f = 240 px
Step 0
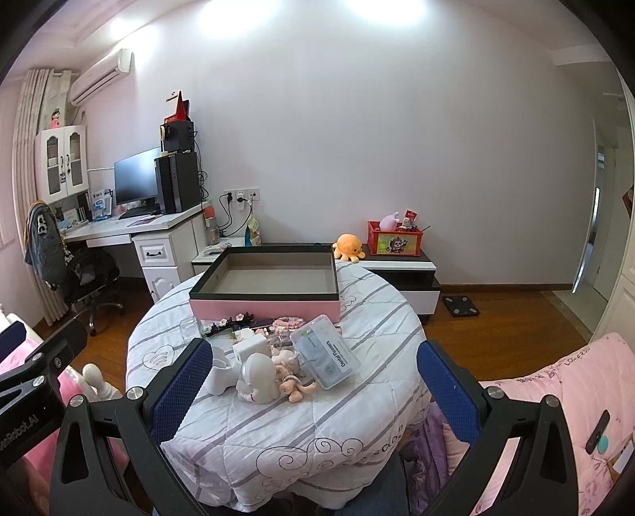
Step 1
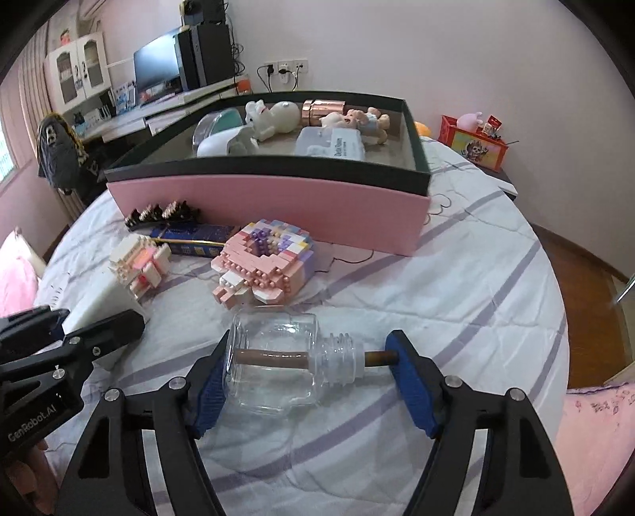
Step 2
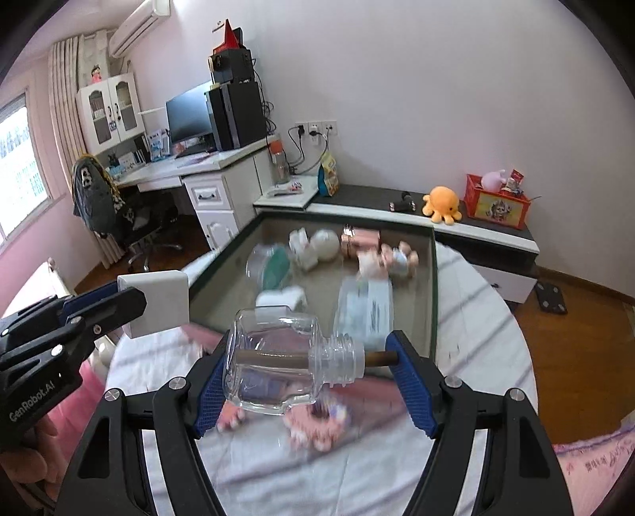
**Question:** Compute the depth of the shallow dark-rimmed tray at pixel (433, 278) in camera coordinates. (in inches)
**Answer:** roughly 10 inches

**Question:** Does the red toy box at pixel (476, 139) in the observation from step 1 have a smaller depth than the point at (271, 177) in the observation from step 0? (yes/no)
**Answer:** yes

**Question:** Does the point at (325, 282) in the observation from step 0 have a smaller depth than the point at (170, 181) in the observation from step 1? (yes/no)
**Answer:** no

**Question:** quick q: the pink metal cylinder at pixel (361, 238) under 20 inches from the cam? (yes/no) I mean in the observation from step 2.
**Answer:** yes

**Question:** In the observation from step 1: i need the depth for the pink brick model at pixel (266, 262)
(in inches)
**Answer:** roughly 5 inches

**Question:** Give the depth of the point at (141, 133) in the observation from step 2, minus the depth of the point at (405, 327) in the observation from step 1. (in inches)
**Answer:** 59 inches

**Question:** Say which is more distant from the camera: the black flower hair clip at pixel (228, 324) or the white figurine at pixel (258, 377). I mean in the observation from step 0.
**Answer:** the black flower hair clip

